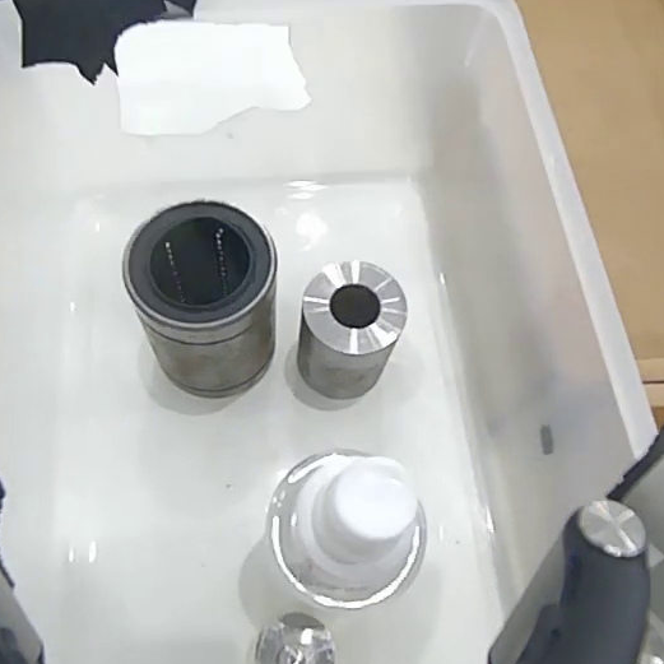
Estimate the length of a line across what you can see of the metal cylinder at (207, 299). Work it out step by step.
True span: about 4.6 cm
Endpoints: (131, 299), (273, 299)
Span in pixels = 273 - 131 = 142 px
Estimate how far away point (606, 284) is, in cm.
17.6
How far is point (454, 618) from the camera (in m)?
0.232
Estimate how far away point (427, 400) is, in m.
0.266
